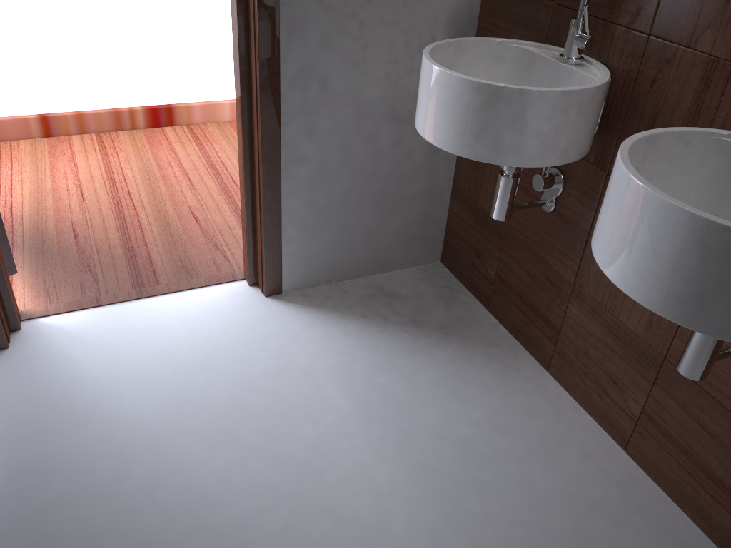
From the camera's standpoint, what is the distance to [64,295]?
2.01 m

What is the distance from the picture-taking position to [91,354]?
1.79 meters

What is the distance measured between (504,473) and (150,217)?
163cm

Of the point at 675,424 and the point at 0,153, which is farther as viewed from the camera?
the point at 0,153

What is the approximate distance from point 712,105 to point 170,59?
2556 millimetres

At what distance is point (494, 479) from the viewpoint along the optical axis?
1523mm

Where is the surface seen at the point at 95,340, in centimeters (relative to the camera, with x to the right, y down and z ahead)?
(-79, 19, 184)

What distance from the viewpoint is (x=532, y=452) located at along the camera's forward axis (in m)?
1.60

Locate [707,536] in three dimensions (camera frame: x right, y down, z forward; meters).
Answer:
(0.77, 0.59, 1.43)

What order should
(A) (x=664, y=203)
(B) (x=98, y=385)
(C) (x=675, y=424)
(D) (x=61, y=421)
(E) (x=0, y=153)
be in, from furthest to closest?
(E) (x=0, y=153), (B) (x=98, y=385), (D) (x=61, y=421), (C) (x=675, y=424), (A) (x=664, y=203)

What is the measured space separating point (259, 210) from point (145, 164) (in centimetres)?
117

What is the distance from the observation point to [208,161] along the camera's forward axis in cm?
290

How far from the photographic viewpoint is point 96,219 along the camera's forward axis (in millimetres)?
2409

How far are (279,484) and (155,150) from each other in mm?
1994

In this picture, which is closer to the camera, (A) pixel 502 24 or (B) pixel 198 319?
(A) pixel 502 24

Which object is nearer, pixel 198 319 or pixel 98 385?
pixel 98 385

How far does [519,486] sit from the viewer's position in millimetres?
1512

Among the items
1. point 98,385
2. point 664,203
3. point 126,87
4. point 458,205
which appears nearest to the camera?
point 664,203

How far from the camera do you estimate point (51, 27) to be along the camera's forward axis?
9.17ft

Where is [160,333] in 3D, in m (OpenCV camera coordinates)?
(-0.61, 0.18, 1.89)

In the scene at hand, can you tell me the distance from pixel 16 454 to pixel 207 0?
229 centimetres

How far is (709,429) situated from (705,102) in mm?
689

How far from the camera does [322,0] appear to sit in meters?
1.64
